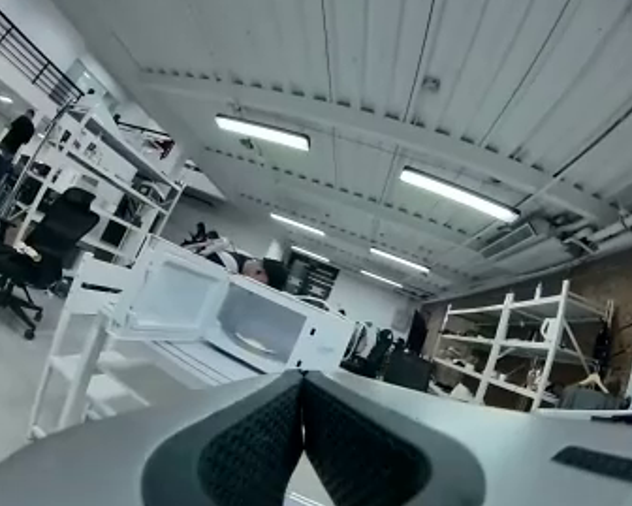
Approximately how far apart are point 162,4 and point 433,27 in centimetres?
231.6

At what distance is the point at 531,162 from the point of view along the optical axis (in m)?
2.137

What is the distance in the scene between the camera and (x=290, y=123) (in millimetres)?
3035

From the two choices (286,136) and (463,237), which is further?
(463,237)

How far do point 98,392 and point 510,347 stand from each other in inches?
129.94

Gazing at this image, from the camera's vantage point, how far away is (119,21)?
6.850ft

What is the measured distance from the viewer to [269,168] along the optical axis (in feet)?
14.745

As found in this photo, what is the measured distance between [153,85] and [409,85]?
301.1cm

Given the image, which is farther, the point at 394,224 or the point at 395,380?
the point at 394,224

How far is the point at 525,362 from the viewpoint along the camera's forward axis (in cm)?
273.3

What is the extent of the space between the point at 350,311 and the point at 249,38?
4.293 metres

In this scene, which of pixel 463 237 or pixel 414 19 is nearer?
pixel 414 19

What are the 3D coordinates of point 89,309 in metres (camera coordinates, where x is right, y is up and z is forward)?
(-0.870, -0.232, 0.905)

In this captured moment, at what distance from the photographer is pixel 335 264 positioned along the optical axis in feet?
16.649

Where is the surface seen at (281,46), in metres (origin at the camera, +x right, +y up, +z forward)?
(-0.273, 1.741, 2.031)

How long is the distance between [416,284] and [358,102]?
129.94 inches

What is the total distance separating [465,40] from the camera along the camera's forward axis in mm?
1434

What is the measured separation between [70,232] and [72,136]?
1.292 metres

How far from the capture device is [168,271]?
2.024 ft

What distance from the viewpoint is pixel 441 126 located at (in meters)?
2.262

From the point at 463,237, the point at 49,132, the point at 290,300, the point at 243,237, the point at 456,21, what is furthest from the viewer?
the point at 243,237

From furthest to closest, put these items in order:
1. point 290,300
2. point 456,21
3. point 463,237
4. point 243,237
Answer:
point 243,237, point 463,237, point 456,21, point 290,300

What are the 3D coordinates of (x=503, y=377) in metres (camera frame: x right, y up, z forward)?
(1.984, -1.329, 2.630)
